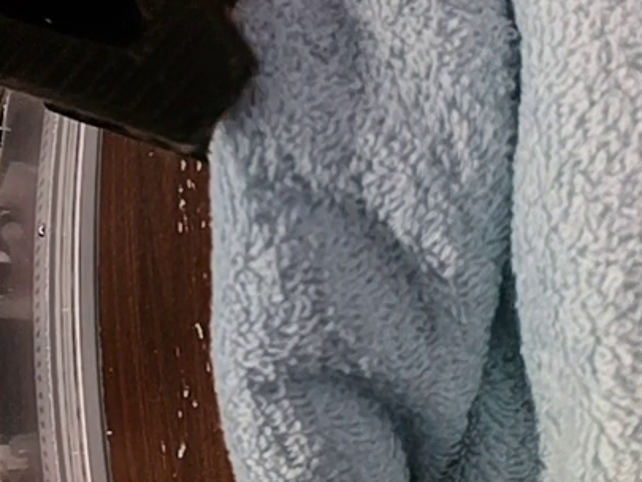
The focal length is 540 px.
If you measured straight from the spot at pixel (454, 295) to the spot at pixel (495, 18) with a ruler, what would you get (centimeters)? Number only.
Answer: 4.2
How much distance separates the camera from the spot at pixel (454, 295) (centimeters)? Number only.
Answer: 7.6
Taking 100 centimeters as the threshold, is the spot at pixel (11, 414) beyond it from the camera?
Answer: No
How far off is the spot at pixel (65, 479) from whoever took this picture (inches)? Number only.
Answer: 12.1
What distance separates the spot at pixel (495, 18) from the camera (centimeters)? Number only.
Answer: 7.3
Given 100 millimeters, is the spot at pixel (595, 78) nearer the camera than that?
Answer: Yes
